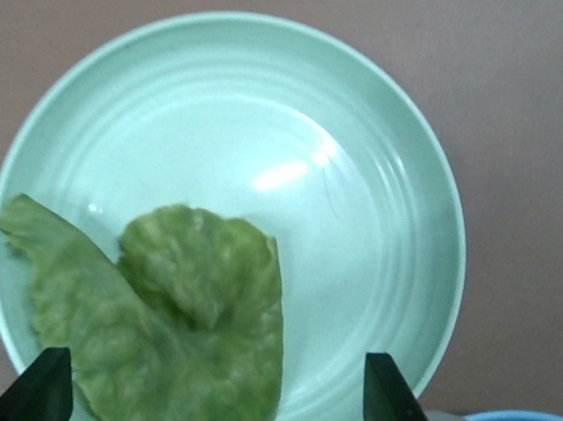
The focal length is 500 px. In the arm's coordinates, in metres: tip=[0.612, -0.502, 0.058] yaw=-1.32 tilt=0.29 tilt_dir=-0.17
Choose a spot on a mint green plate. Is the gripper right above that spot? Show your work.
Mint green plate: pixel (252, 117)
Going straight down, the gripper lands at: (211, 351)
Offset right in the image: about 0.022 m
Offset up in the image: about 0.110 m
Image right, in the arm's axes = (cos(yaw), sin(yaw)) = (cos(-1.32), sin(-1.32)) = (0.248, -0.969)
Image up, in the arm's axes = (-sin(yaw), cos(yaw)) = (0.969, 0.248)
Move = offset right * image right + offset up * image up = 0.022 * (0.248, -0.969) + 0.110 * (0.969, 0.248) = (0.112, 0.006) m
Goal = tip + move = (0.612, -0.502) + (0.112, 0.006) = (0.724, -0.496) m
Length of the move = sqrt(0.112^2 + 0.006^2) = 0.112 m
Lined up (within 0.02 m)? 0.112 >= 0.02, so no
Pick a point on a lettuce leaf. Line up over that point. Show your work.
Lettuce leaf: pixel (172, 329)
Going straight down, the gripper lands at: (211, 351)
Offset right in the image: about -0.016 m
Offset up in the image: about 0.009 m
Image right, in the arm's axes = (cos(yaw), sin(yaw)) = (cos(-1.32), sin(-1.32)) = (0.248, -0.969)
Image up, in the arm's axes = (-sin(yaw), cos(yaw)) = (0.969, 0.248)
Move = offset right * image right + offset up * image up = -0.016 * (0.248, -0.969) + 0.009 * (0.969, 0.248) = (0.005, 0.018) m
Goal = tip + move = (0.612, -0.502) + (0.005, 0.018) = (0.617, -0.484) m
Length of the move = sqrt(0.005^2 + 0.018^2) = 0.019 m
Lined up before the move (within 0.02 m)? 0.019 < 0.02, so yes
